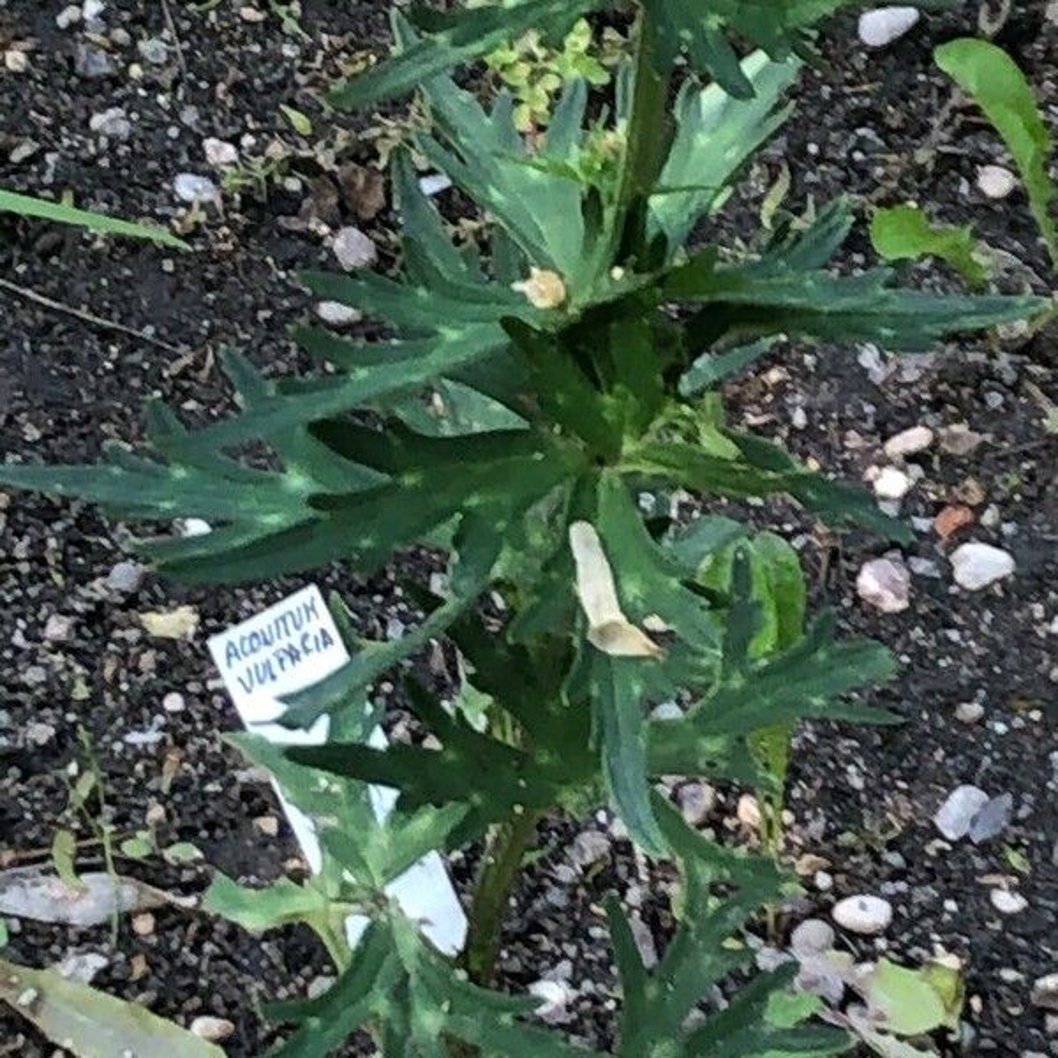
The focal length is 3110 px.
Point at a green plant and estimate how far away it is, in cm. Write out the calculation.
Position in the image: (1009, 120)
Opposite edges: (968, 39), (1057, 270)
Span in pixels = √((1057 - 968)² + (270 - 39)²) = 248 px
Physical span ≈ 8.1 cm
Depth = focal length · physical span / span in pixels = 3110 · 8.1 / 248 = 101.6 cm
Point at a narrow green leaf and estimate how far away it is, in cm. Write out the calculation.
Position in the image: (928, 242)
Opposite edges: (871, 221), (988, 270)
Span in pixels = √((988 - 871)² + (270 - 221)²) = 127 px
Physical span ≈ 4.1 cm
Depth = focal length · physical span / span in pixels = 3110 · 4.1 / 127 = 100.4 cm
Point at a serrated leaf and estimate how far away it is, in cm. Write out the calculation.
Position in the image: (831, 307)
Opposite edges: (665, 293), (1039, 311)
Span in pixels = √((1039 - 665)² + (311 - 293)²) = 374 px
Physical span ≈ 8.2 cm
Depth = focal length · physical span / span in pixels = 3110 · 8.2 / 374 = 68.2 cm
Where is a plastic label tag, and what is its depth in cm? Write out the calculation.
Position in the image: (258, 704)
Opposite edges: (254, 616), (445, 951)
Span in pixels = √((445 - 254)² + (951 - 616)²) = 386 px
Physical span ≈ 11.4 cm
Depth = focal length · physical span / span in pixels = 3110 · 11.4 / 386 = 91.8 cm
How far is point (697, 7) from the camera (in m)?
0.63
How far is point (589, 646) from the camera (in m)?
0.68
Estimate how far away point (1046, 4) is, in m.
1.08
